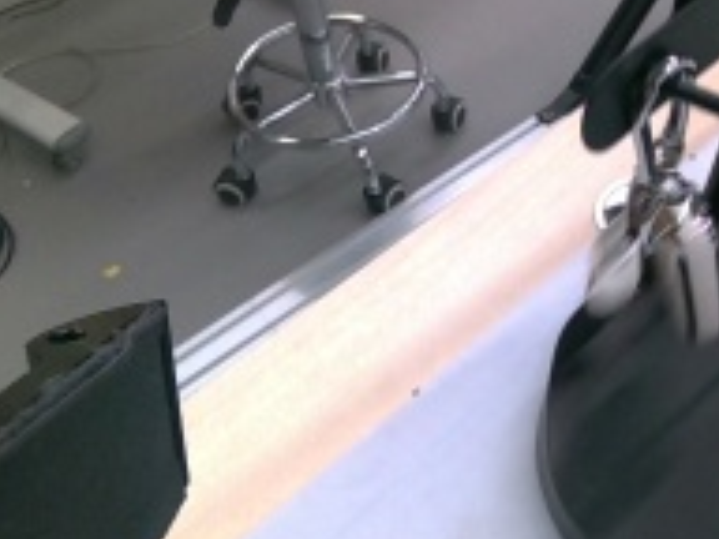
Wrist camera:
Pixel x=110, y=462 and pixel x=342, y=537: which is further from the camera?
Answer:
Of pixel x=110, y=462 and pixel x=342, y=537, the camera is farther from pixel x=342, y=537.
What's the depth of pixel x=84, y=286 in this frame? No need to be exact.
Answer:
Along the camera's viewing axis, pixel x=84, y=286 is 131 cm out.
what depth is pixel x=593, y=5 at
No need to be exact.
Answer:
The camera is separated from pixel x=593, y=5 by 158 cm.
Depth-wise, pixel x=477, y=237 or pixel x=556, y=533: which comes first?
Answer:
Comparing pixel x=477, y=237 and pixel x=556, y=533, the smaller distance from the camera belongs to pixel x=556, y=533.
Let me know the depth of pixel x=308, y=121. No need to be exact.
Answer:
The camera sees pixel x=308, y=121 at a depth of 142 cm.
